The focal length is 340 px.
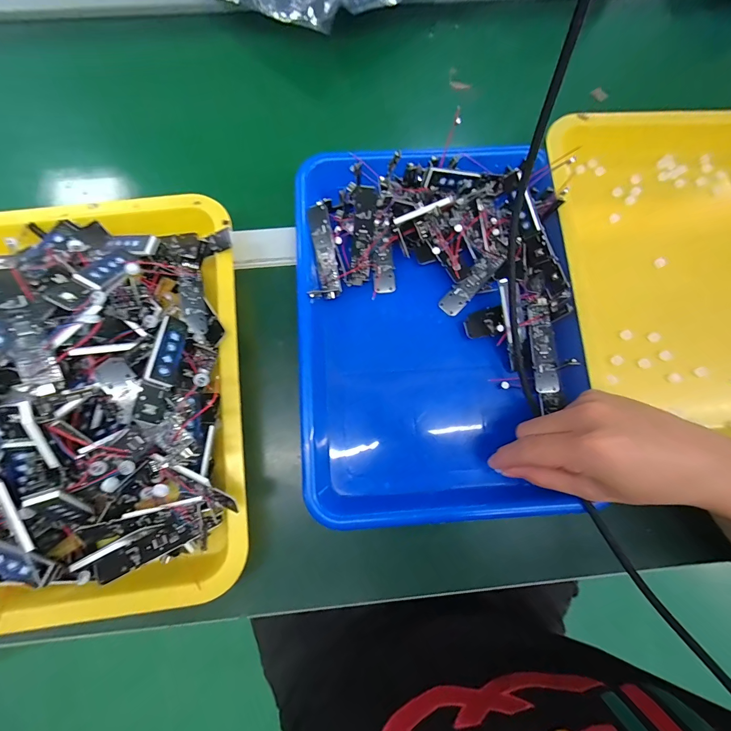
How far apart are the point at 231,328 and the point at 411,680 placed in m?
0.40

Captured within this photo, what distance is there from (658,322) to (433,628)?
2.031 ft

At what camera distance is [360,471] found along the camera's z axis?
0.28m

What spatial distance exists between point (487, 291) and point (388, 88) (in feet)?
1.02

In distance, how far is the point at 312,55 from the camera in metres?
0.42

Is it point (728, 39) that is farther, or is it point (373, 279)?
point (728, 39)

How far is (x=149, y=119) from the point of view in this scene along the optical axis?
0.48 meters

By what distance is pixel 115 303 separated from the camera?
24.8 centimetres

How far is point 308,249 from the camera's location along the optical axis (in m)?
0.30

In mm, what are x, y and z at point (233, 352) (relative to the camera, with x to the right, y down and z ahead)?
(-108, -10, 272)

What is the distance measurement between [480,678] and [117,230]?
1.809 ft

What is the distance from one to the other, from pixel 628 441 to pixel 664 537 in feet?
0.53

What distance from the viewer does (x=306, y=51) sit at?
1.363 feet

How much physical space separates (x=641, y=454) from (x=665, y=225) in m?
0.37

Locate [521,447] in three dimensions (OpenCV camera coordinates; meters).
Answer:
(0.110, 0.058, 0.237)

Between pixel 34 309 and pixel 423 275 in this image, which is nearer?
pixel 34 309

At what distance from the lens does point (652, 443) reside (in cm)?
19.9

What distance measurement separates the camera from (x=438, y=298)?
12.21 inches

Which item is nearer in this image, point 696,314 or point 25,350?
point 25,350

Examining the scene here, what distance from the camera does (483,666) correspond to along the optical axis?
338 mm

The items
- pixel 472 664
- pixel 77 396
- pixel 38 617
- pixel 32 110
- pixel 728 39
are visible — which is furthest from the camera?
pixel 728 39

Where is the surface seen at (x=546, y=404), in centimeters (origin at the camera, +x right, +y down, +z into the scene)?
(15.8, 3.4, 29.3)

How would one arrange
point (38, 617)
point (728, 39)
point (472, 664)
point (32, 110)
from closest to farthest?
1. point (38, 617)
2. point (472, 664)
3. point (32, 110)
4. point (728, 39)
